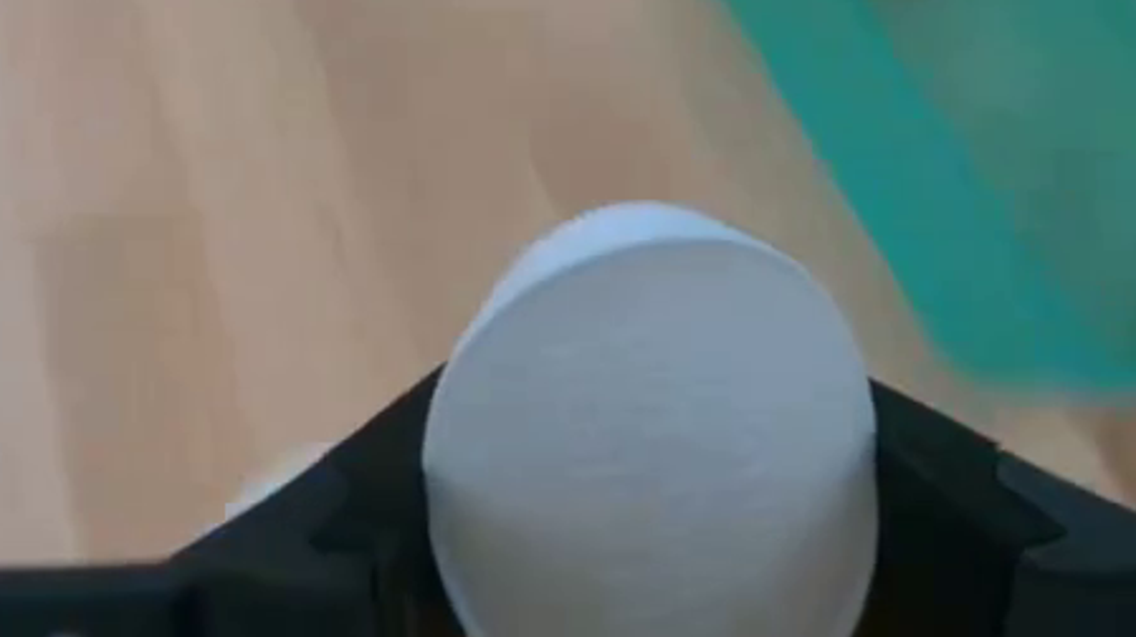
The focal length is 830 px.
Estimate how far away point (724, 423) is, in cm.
7.4
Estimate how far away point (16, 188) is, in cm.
23.1
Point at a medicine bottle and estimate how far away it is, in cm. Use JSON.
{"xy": [646, 463], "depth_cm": 7.3}
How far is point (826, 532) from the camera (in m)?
0.075
